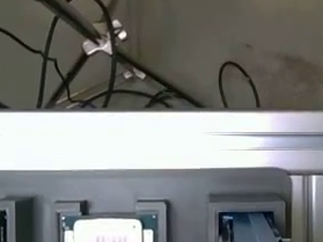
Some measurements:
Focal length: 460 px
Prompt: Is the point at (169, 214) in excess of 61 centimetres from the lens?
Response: No

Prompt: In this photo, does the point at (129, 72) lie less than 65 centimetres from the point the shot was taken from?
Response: No

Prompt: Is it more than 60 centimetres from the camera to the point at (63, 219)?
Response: No

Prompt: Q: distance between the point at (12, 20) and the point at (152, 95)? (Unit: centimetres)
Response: 40.8

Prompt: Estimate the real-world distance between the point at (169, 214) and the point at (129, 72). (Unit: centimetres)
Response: 82.7

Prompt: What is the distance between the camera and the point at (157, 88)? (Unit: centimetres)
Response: 107.2

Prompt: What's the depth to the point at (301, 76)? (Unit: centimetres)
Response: 107.3

